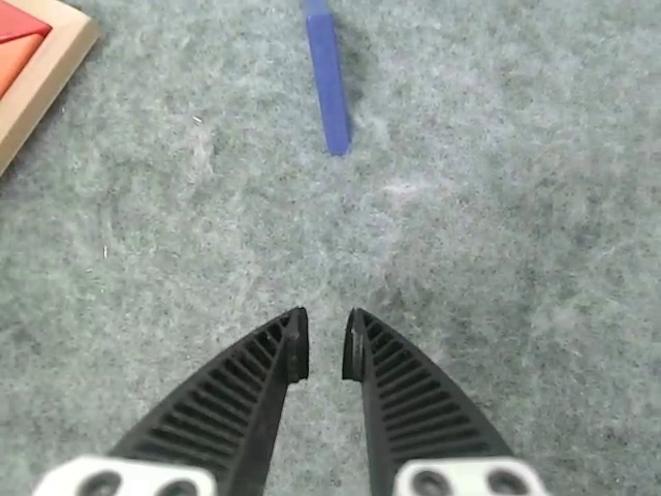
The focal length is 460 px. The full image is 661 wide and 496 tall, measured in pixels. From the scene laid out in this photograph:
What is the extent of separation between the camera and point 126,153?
0.570 ft

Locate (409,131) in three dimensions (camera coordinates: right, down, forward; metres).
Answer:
(0.027, -0.045, 0.181)

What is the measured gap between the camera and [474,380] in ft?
0.54

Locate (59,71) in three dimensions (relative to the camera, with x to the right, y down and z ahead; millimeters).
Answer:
(-103, -65, 170)

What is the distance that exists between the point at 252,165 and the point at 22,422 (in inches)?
4.61

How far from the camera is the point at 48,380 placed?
0.16m

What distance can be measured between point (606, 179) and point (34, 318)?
0.22m

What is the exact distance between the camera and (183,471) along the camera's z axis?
0.244 ft

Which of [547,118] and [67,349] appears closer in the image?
[67,349]

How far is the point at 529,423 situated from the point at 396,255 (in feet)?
0.24

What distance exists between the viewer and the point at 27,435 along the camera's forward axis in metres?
0.15

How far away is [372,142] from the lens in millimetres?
179

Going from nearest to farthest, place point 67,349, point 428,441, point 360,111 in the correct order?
point 428,441 < point 67,349 < point 360,111

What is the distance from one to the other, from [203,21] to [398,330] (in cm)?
14.1

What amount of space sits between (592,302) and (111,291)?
0.17 meters

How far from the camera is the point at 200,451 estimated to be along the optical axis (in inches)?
3.37

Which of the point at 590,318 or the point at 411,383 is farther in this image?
the point at 590,318

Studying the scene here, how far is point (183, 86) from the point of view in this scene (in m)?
0.18

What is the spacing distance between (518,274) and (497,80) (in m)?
0.08

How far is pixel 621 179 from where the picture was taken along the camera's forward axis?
182 millimetres

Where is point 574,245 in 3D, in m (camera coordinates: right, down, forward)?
(0.088, -0.001, 0.175)

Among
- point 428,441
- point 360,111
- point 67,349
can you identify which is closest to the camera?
point 428,441

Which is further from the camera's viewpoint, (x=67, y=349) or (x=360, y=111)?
(x=360, y=111)
